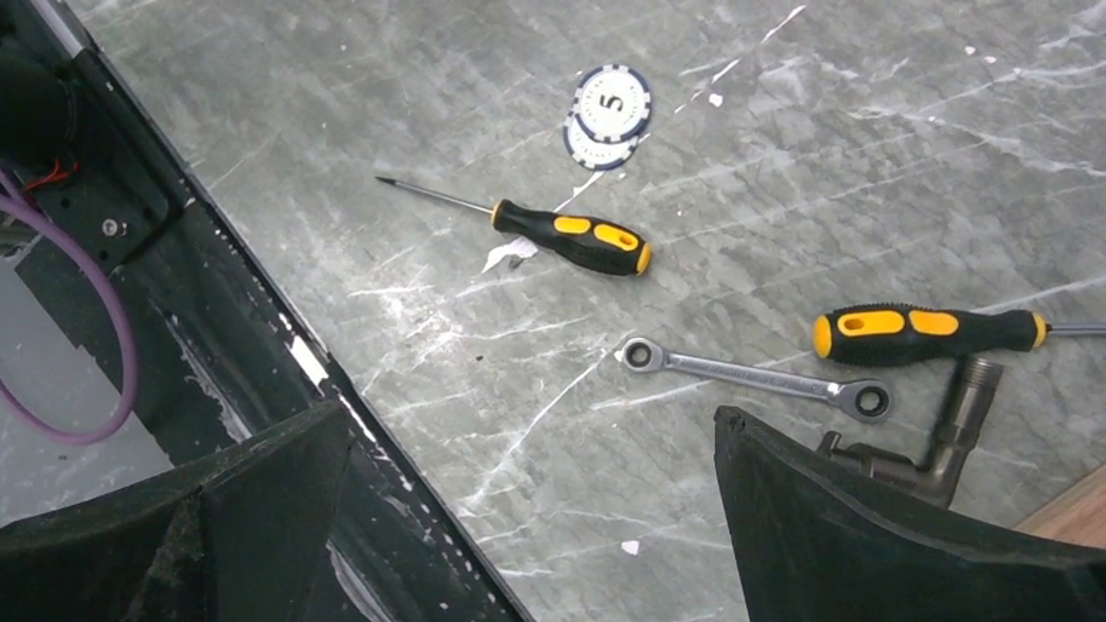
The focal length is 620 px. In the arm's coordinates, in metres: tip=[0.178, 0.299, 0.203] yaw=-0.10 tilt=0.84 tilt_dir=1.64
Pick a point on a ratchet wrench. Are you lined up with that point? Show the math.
Ratchet wrench: at (749, 374)
Where the gripper would land if lowered straight down: (607, 356)
Error right in the picture ≈ 0.075 m
Error up in the picture ≈ -0.009 m
Picture right, in the arm's axes = (cos(yaw), sin(yaw)) = (cos(-0.10), sin(-0.10)) = (0.995, -0.100)
Picture up, in the arm's axes = (-sin(yaw), cos(yaw)) = (0.100, 0.995)
Move = error right · picture right + error up · picture up = 0.075 · (0.995, -0.100) + (-0.009) · (0.100, 0.995) = (0.074, -0.016) m
New position = tip + move = (0.178, 0.299) + (0.074, -0.016) = (0.252, 0.283) m
Length of the move = √(0.074² + (-0.016)²) = 0.076 m
Lined up (within 0.02 m)? 0.076 ≥ 0.02, so no
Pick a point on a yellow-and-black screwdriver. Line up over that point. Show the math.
Yellow-and-black screwdriver: at (571, 234)
Where the gripper would land if lowered straight down: (607, 356)
Error right in the picture ≈ -0.015 m
Error up in the picture ≈ 0.063 m
Picture right, in the arm's axes = (cos(yaw), sin(yaw)) = (cos(-0.10), sin(-0.10)) = (0.995, -0.100)
Picture up, in the arm's axes = (-sin(yaw), cos(yaw)) = (0.100, 0.995)
Move = error right · picture right + error up · picture up = -0.015 · (0.995, -0.100) + 0.063 · (0.100, 0.995) = (-0.009, 0.064) m
New position = tip + move = (0.178, 0.299) + (-0.009, 0.064) = (0.169, 0.363) m
Length of the move = √((-0.009)² + 0.064²) = 0.065 m
Lined up before moving (within 0.02 m)? 0.065 ≥ 0.02, so no
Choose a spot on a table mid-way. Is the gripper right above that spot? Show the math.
Table mid-way: at (507, 371)
Where the gripper would land if lowered straight down: (607, 356)
Error right in the picture ≈ -0.055 m
Error up in the picture ≈ -0.010 m
Picture right, in the arm's axes = (cos(yaw), sin(yaw)) = (cos(-0.10), sin(-0.10)) = (0.995, -0.100)
Picture up, in the arm's axes = (-sin(yaw), cos(yaw)) = (0.100, 0.995)
Move = error right · picture right + error up · picture up = -0.055 · (0.995, -0.100) + (-0.010) · (0.100, 0.995) = (-0.056, -0.004) m
New position = tip + move = (0.178, 0.299) + (-0.056, -0.004) = (0.122, 0.295) m
Length of the move = √((-0.056)² + (-0.004)²) = 0.056 m
Lined up (within 0.02 m)? 0.056 ≥ 0.02, so no
